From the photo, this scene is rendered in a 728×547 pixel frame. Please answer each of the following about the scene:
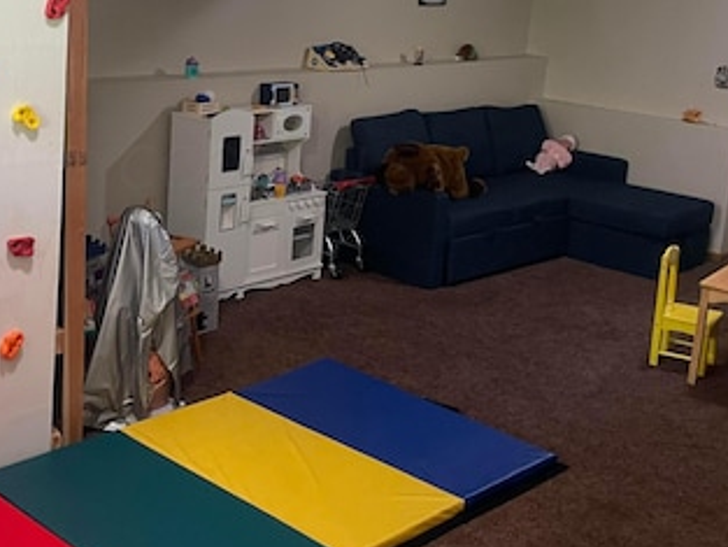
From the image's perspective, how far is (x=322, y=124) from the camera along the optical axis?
6489mm

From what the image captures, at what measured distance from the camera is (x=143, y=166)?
5.50 m

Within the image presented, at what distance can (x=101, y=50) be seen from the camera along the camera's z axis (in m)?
5.27

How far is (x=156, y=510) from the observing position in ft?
11.7

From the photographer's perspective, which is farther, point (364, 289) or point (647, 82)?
point (647, 82)

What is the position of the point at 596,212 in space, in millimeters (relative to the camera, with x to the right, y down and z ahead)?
(1444, -388, 6901)

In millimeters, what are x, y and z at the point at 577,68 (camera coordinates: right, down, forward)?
(1557, -1500, 7948)

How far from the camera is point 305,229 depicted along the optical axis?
6144 mm

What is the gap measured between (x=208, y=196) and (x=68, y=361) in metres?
1.79

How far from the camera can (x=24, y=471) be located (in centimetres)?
367

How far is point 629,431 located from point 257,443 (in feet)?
5.27

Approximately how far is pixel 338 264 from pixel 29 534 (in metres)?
3.37

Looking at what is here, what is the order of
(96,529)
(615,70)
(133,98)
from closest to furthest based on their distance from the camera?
(96,529)
(133,98)
(615,70)

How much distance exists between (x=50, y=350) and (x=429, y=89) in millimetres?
4083

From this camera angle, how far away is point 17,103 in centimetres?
337

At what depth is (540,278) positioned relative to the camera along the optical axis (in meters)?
6.61

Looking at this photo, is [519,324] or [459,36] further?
[459,36]

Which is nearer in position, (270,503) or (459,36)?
(270,503)

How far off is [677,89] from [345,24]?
2.38 metres

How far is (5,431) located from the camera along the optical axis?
3696mm

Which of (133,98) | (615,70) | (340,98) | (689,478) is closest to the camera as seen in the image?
(689,478)

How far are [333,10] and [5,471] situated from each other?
12.5ft

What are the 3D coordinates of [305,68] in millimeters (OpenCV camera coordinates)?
(-346, -1223, 6374)
